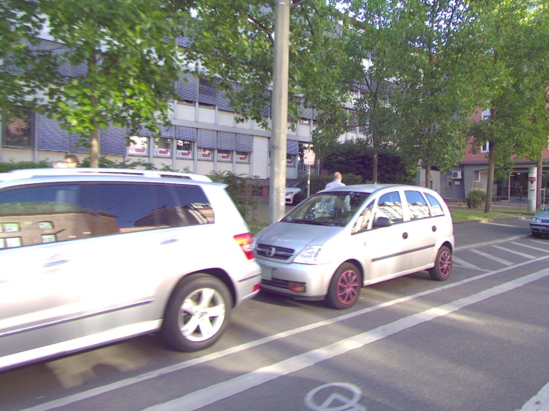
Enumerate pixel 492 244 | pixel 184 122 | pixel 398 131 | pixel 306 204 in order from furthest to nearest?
1. pixel 184 122
2. pixel 398 131
3. pixel 492 244
4. pixel 306 204

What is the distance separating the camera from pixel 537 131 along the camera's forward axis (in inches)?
883

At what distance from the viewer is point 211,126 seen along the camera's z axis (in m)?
25.8

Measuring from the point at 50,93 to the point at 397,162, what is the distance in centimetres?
2121

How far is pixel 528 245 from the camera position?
1110 cm

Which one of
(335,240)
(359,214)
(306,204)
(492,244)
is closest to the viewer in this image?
(335,240)

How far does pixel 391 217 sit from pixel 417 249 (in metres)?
0.61

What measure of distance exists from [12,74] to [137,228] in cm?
680

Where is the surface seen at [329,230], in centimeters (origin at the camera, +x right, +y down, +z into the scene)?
(72, 31, 517)

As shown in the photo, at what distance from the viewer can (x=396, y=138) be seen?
1912cm

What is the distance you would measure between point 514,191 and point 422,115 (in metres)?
29.8

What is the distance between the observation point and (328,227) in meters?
5.27

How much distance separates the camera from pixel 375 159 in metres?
23.1

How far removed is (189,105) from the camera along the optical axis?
25034mm

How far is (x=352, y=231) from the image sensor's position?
5.24 metres

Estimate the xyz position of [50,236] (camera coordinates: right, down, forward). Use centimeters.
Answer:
(-168, 22, 305)

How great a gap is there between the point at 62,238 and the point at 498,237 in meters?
13.0

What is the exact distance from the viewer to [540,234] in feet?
45.6

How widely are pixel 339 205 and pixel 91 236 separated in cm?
477

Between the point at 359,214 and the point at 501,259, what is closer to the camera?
the point at 359,214

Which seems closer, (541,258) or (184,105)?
(541,258)

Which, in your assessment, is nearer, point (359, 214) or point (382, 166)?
point (359, 214)

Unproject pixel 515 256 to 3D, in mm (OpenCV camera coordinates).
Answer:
(5566, 1131, 9111)
